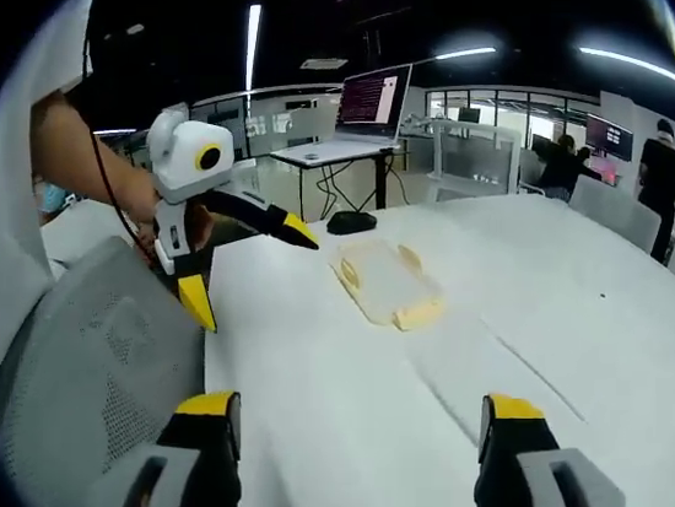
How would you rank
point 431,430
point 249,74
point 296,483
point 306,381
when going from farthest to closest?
point 249,74
point 306,381
point 431,430
point 296,483

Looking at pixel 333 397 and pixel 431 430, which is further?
pixel 333 397

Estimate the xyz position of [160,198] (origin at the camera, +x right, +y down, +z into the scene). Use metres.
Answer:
(-0.173, -0.056, 0.205)

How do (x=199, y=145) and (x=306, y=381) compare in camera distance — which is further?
(x=306, y=381)

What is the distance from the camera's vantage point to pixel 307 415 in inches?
7.49

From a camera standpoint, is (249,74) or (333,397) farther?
(249,74)

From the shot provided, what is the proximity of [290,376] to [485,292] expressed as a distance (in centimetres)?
27.5

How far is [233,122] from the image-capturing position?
4518 mm

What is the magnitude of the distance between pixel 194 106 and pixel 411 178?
4.690 meters

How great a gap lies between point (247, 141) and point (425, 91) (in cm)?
385.2

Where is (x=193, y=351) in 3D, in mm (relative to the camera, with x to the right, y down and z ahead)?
(-172, 111, 254)

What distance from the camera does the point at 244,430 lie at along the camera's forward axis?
176 millimetres

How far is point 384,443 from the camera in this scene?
0.161 m

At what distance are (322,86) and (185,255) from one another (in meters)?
5.483

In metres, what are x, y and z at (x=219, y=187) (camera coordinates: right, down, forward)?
(-0.124, -0.070, 0.245)

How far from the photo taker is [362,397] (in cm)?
20.4

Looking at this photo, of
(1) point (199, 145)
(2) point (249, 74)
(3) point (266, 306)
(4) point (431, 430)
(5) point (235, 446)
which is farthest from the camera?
(2) point (249, 74)

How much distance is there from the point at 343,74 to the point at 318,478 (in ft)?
18.657

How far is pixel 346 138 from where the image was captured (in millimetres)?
780

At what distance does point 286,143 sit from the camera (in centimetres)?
468.1

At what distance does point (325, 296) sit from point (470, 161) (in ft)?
3.659

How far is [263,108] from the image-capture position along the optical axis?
4.444m

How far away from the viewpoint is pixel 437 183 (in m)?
1.238
